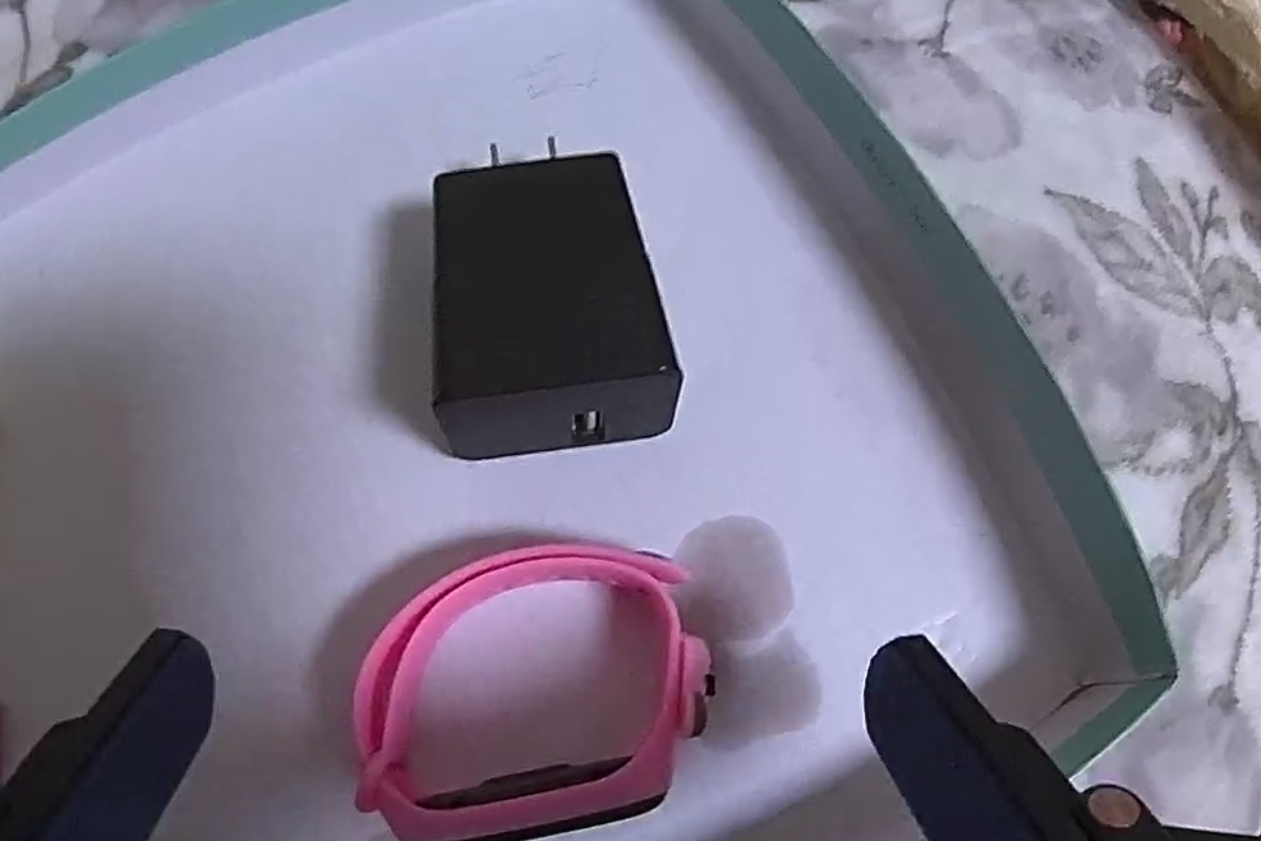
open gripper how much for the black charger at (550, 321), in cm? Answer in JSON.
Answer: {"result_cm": 3.9}
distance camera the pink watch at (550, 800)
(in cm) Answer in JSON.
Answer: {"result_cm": 11.4}
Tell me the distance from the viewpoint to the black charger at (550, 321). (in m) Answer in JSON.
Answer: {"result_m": 0.133}
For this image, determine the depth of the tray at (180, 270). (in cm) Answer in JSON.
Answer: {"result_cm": 17.6}
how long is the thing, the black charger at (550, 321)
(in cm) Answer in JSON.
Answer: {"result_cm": 5.5}
